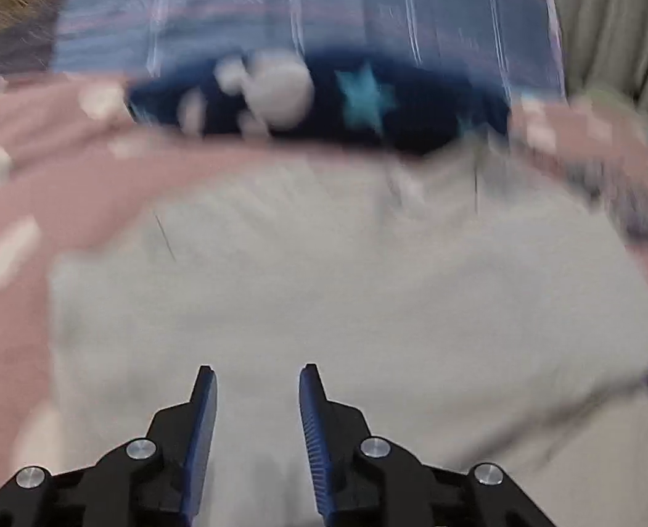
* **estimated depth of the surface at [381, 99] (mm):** 302
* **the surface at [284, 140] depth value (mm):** 327
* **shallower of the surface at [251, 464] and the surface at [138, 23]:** surface at [251, 464]
